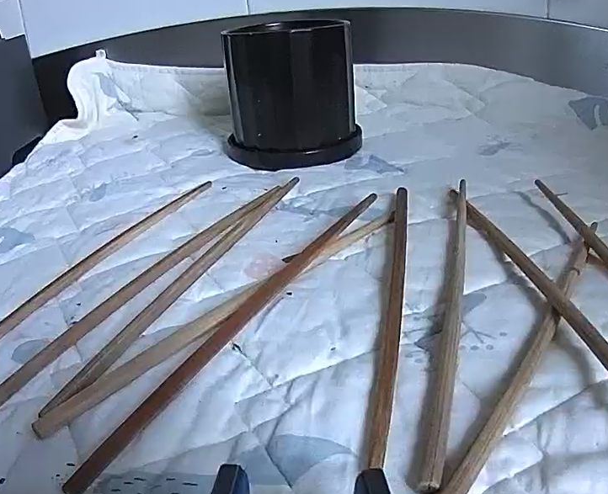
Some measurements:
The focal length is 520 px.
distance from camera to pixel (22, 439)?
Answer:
It's about 176 mm away.
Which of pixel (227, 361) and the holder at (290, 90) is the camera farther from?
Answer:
I'd go with the holder at (290, 90).
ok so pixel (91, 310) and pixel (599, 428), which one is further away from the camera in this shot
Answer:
I think pixel (91, 310).
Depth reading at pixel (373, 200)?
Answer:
Close to 335 mm.
